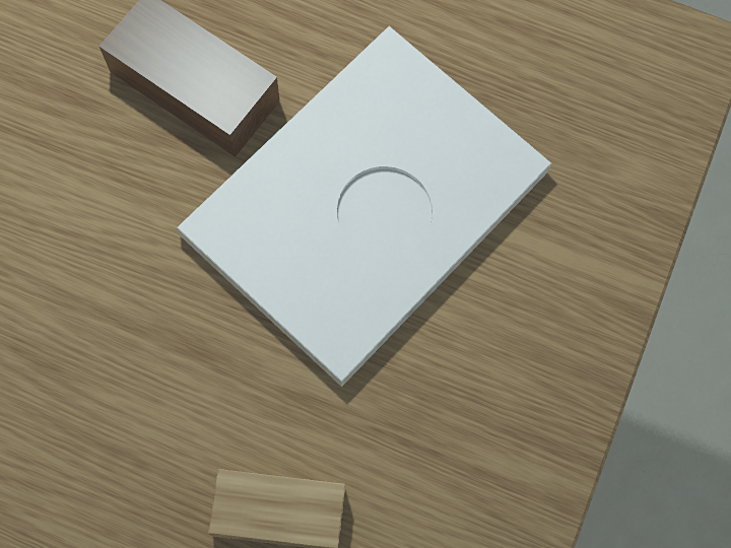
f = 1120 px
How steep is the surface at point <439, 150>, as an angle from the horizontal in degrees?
0°

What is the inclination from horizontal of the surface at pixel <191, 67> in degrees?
0°

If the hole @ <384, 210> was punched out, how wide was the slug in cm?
4.8 cm

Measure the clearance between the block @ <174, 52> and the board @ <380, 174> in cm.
1.1 cm

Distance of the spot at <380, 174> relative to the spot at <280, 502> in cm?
17.4 cm

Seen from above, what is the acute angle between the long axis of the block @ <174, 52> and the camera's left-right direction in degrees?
35°

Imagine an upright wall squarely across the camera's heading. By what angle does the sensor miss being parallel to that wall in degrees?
73°

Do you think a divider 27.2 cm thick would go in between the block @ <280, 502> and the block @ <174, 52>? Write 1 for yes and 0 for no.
0

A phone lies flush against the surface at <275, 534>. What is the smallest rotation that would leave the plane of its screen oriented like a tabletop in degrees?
0°

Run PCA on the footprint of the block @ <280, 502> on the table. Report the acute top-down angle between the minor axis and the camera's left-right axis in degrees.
87°

